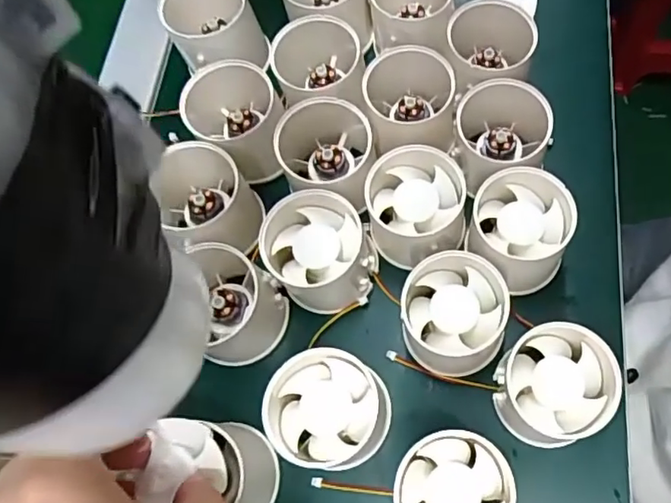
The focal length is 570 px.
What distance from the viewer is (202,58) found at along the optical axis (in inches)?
14.26

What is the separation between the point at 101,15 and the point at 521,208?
1418 millimetres

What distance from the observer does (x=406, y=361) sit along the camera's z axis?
308 millimetres

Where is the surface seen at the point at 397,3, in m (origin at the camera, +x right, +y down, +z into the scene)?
(0.042, -0.160, 0.364)

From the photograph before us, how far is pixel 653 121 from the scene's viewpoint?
43.54 inches

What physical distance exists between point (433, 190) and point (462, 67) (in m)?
0.07

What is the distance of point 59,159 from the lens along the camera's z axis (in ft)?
0.30

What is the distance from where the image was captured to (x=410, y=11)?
1.153 feet

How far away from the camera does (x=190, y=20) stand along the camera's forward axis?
0.39 m

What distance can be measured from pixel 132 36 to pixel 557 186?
16.00 inches

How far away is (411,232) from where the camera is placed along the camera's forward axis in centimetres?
29.6

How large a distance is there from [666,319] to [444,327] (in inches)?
8.92

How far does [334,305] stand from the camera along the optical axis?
325 millimetres

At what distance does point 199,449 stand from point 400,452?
101 mm

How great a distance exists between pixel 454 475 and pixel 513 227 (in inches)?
4.86

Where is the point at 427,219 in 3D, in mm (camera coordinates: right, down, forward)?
(50, -17, 296)

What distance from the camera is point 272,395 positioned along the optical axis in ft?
0.90

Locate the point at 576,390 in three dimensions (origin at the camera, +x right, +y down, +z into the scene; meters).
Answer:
(0.114, 0.065, 0.254)
